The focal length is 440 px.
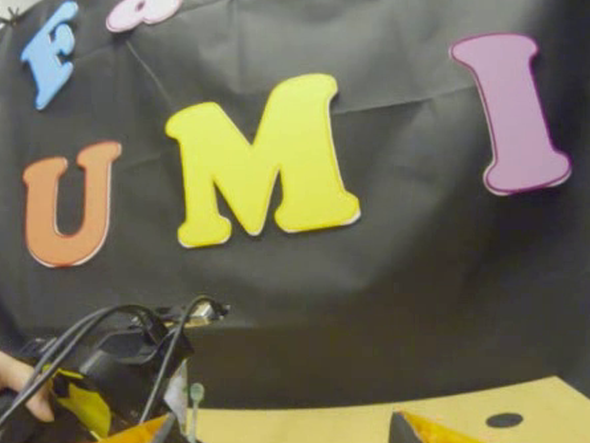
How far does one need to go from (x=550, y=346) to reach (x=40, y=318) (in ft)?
3.516

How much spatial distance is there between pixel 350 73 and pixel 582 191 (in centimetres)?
47.2

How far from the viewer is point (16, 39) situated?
3.791ft

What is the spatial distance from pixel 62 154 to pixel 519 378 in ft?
3.747

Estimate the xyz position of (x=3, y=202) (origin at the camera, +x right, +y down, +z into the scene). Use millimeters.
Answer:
(-813, -66, 986)

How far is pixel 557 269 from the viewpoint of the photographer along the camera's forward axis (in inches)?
22.72

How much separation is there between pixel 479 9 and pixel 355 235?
54.8 cm

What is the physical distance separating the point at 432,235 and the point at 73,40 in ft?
3.802

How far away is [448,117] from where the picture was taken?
2.125 ft

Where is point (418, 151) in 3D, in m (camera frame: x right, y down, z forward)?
(0.200, -0.129, 0.666)

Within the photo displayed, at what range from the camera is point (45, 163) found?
967mm

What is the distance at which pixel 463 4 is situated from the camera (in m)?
0.683

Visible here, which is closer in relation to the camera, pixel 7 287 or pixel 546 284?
pixel 546 284

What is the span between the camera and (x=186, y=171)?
0.824 meters

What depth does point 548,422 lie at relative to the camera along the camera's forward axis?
0.439m

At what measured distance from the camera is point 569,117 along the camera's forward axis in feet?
1.874

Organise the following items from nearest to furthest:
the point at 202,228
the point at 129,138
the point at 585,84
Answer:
the point at 585,84, the point at 202,228, the point at 129,138

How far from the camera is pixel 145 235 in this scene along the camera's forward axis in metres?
0.827

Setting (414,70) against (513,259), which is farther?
(414,70)

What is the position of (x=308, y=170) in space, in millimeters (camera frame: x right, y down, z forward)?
(23, -101, 741)

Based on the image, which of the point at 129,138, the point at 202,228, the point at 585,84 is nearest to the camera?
the point at 585,84

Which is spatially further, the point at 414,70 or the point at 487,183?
the point at 414,70

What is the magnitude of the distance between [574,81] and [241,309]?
74.1cm
